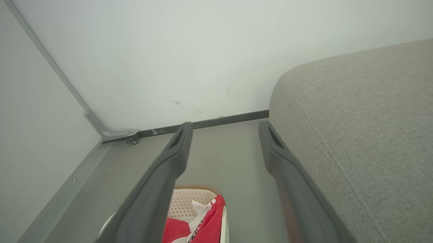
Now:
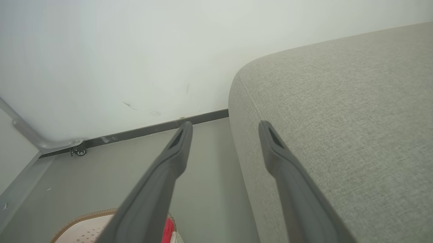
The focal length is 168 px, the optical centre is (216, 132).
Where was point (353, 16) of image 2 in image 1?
[397, 24]
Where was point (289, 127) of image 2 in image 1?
[332, 122]
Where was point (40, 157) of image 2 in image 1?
[102, 143]
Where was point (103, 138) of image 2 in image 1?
[153, 130]
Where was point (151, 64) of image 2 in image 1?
[200, 69]
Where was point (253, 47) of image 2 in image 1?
[294, 53]
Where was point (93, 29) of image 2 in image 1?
[157, 39]
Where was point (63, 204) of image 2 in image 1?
[120, 182]
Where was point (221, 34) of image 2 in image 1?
[265, 42]
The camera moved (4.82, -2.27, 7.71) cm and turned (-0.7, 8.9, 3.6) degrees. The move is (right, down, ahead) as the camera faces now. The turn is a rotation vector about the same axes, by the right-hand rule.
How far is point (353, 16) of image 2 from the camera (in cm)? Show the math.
Same point in image 1: (397, 24)
Lens distortion: too large to triangulate
Estimated depth ≈ 58.7 cm
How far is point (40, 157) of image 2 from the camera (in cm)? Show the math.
Same point in image 1: (102, 143)
Lens distortion: too large to triangulate
Estimated depth ≈ 78.6 cm
